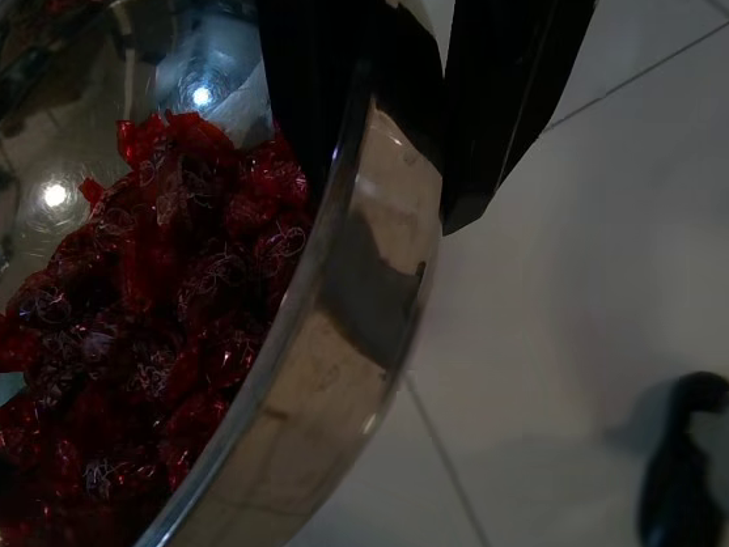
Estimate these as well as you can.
1. Which of these two is further from the camera: the spot at x=151, y=467, the spot at x=79, y=244?
1: the spot at x=79, y=244
2: the spot at x=151, y=467
1
2. Which of these two is further from the camera: the spot at x=56, y=221, the spot at x=132, y=275?
1: the spot at x=56, y=221
2: the spot at x=132, y=275
1
3. Which of these two is further from the camera: the spot at x=240, y=110, the spot at x=343, y=166?
1: the spot at x=240, y=110
2: the spot at x=343, y=166
1
